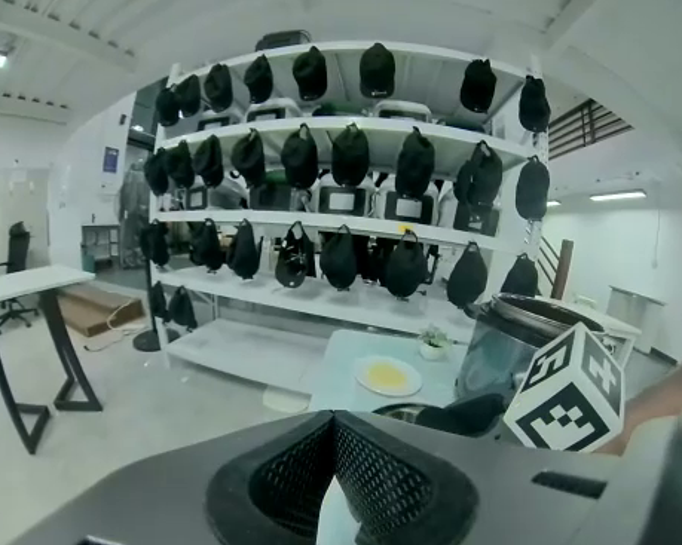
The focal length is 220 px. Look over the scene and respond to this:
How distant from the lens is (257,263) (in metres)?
1.008

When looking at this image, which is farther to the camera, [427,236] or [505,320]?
[427,236]

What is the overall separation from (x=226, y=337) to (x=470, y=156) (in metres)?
1.836

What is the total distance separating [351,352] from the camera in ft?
1.808

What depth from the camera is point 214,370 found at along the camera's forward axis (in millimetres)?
1332

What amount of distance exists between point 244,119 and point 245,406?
1.618 m

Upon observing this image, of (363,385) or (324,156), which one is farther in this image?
(324,156)

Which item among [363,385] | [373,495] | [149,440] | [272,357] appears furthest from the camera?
[272,357]

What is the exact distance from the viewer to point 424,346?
56.1 centimetres

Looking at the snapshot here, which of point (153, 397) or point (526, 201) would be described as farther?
point (153, 397)

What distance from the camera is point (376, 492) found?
58 mm

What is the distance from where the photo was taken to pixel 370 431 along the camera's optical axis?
0.078 m

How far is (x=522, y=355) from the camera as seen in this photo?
264 mm

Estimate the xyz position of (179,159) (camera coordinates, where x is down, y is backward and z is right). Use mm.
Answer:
(-599, -942, -807)

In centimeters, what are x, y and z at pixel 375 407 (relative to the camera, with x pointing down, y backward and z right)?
(24.1, -35.7, 6.4)

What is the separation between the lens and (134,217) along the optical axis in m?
1.272

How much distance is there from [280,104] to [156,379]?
1.807 m

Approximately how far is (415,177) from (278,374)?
46.36 inches

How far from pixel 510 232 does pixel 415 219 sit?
0.551 m

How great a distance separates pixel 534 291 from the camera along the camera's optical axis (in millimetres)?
760

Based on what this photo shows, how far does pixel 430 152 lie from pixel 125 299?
2924 mm

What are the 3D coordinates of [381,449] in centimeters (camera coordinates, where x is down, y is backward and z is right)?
(6.0, -6.3, 1.5)

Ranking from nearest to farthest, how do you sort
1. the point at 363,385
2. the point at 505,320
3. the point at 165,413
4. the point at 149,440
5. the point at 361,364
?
the point at 505,320 → the point at 363,385 → the point at 361,364 → the point at 149,440 → the point at 165,413
